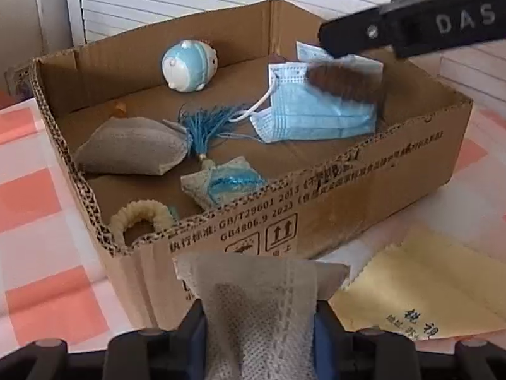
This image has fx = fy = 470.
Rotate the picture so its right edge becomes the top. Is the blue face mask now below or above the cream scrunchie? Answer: above
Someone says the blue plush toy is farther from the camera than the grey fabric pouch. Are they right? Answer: yes
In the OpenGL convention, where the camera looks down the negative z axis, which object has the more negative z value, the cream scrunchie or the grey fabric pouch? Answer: the cream scrunchie
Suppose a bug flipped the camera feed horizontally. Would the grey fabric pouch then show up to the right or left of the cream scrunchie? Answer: left
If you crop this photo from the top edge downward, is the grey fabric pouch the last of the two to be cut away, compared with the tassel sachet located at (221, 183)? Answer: yes
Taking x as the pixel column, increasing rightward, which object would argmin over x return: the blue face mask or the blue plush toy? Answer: the blue plush toy
